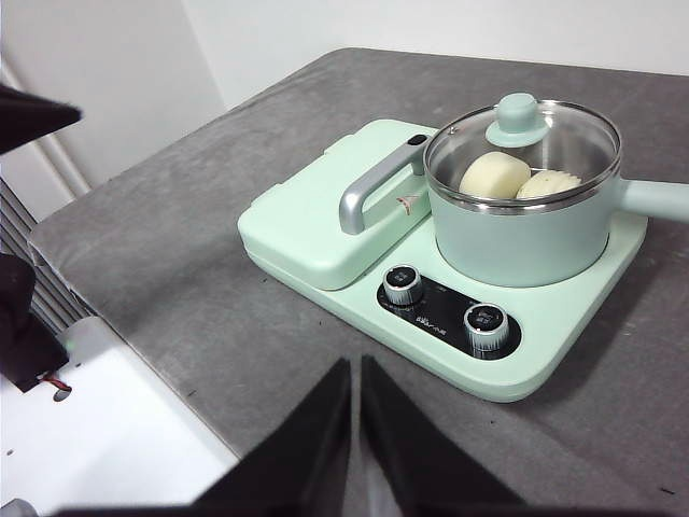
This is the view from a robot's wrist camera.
<question>distance from camera to pixel (242, 165) (centimeters)?</question>
<answer>about 81.3 cm</answer>
<question>Quick one: pixel (323, 31) nearer the lens than pixel (535, 167)?</question>
<answer>no</answer>
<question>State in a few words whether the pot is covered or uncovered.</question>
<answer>Covered with a lid</answer>
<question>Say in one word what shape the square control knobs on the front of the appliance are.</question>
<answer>Round</answer>
<question>I want to know how far the chrome handle @ (371, 185) is from the camera. I need it in centimeters.</question>
<answer>about 45.5 cm</answer>
<question>Tell me how far into the scene the spot @ (523, 225) sits, measured from the camera. I need it in centimeters.</question>
<answer>about 36.8 cm</answer>
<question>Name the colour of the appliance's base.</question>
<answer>Pale mint green</answer>
